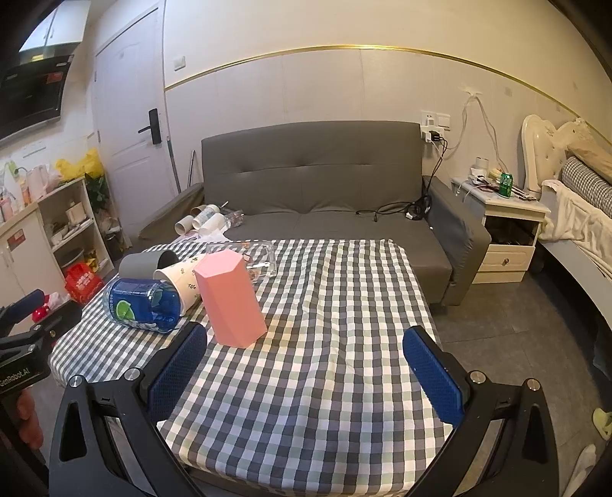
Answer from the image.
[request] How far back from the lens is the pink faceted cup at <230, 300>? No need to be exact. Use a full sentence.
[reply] The camera is separated from the pink faceted cup at <230, 300> by 9 in.
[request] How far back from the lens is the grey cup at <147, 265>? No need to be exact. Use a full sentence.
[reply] The camera is separated from the grey cup at <147, 265> by 12 in.
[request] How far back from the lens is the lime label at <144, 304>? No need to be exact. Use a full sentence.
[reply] The camera is separated from the lime label at <144, 304> by 9 in.
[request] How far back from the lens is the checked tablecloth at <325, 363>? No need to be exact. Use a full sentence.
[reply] The camera is separated from the checked tablecloth at <325, 363> by 9 in.
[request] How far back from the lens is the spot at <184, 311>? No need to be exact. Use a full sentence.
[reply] The camera is separated from the spot at <184, 311> by 11 in.
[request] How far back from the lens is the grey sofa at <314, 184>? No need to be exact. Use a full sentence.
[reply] The camera is separated from the grey sofa at <314, 184> by 44 in.
